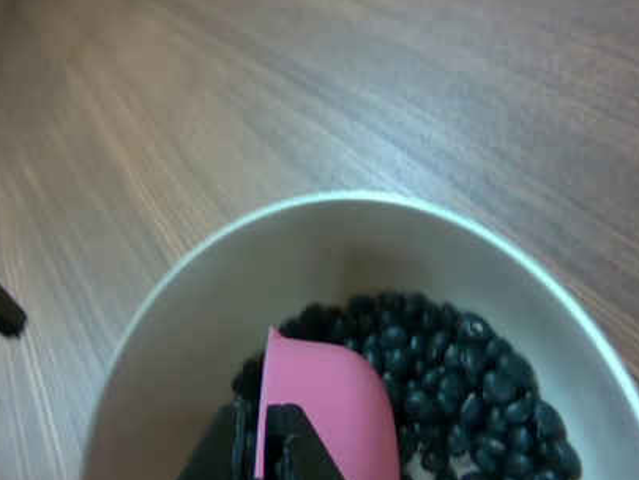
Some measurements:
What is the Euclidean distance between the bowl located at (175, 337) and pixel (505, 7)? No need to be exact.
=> The segment joining the bowl located at (175, 337) and pixel (505, 7) has a length of 243 millimeters.
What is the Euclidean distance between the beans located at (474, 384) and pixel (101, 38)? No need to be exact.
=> The segment joining the beans located at (474, 384) and pixel (101, 38) has a length of 481 millimeters.
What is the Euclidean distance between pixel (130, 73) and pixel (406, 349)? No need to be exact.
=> The segment joining pixel (130, 73) and pixel (406, 349) has a length of 371 millimeters.
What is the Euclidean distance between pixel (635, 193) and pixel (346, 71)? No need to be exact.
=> The segment joining pixel (635, 193) and pixel (346, 71) has a length of 172 millimeters.
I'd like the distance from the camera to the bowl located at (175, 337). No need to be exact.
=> The bowl located at (175, 337) is at a depth of 183 millimeters.
